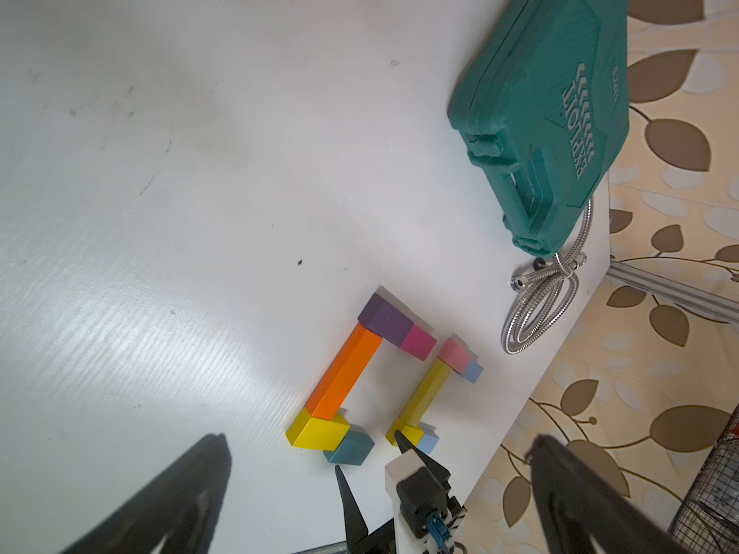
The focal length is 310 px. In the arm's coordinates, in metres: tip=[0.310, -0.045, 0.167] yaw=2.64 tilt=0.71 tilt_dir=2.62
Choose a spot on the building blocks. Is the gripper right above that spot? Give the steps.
Building blocks: at (346, 380)
Going straight down, the gripper lands at: (225, 271)
Offset right in the picture ≈ 0.075 m
Offset up in the picture ≈ -0.125 m
Picture right, in the arm's axes = (cos(yaw), sin(yaw)) = (cos(2.64), sin(2.64)) = (-0.877, 0.481)
Picture up, in the arm's axes = (-sin(yaw), cos(yaw)) = (-0.481, -0.877)
Move = offset right · picture right + offset up · picture up = 0.075 · (-0.877, 0.481) + (-0.125) · (-0.481, -0.877) = (-0.006, 0.146) m
Goal = tip + move = (0.310, -0.045) + (-0.006, 0.146) = (0.304, 0.101) m
Length of the move = √((-0.006)² + 0.146²) = 0.146 m
Lined up (within 0.02 m)? 0.146 ≥ 0.02, so no
